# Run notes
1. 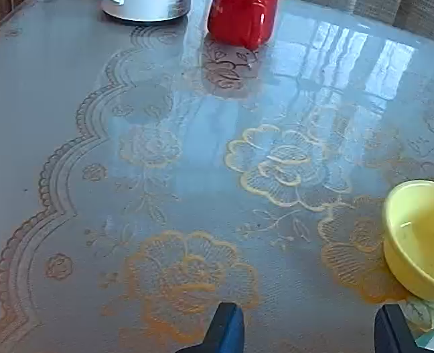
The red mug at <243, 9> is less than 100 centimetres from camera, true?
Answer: Yes.
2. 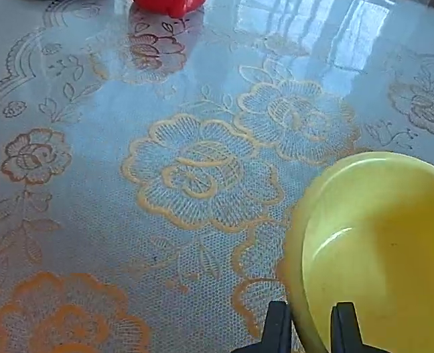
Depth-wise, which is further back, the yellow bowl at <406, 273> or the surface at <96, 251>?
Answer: The surface at <96, 251>.
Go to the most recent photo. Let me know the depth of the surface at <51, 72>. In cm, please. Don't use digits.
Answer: Thirty-five centimetres.
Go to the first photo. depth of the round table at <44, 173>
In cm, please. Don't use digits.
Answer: Thirty-three centimetres.
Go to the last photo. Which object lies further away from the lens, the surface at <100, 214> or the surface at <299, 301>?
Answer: The surface at <100, 214>.
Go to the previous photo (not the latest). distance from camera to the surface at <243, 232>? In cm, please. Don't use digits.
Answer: Thirty-one centimetres.
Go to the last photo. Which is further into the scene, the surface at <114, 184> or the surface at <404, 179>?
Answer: The surface at <114, 184>.
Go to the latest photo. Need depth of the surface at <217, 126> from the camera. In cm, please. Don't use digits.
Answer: Thirty-three centimetres.
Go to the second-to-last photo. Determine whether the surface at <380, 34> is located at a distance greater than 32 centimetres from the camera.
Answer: Yes.
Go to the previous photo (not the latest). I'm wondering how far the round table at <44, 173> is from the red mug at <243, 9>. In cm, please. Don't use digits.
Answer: Thirty-one centimetres.
